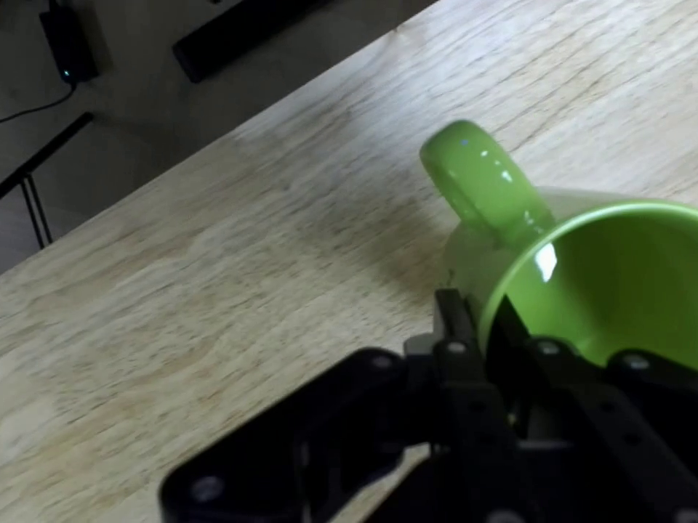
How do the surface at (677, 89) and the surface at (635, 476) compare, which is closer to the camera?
The surface at (635, 476)
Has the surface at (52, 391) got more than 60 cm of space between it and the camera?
No
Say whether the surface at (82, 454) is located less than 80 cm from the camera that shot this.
Yes
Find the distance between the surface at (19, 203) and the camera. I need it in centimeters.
About 99.9 cm
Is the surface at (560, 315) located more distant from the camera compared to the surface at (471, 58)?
No
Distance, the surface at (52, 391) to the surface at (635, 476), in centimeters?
About 31.1 cm
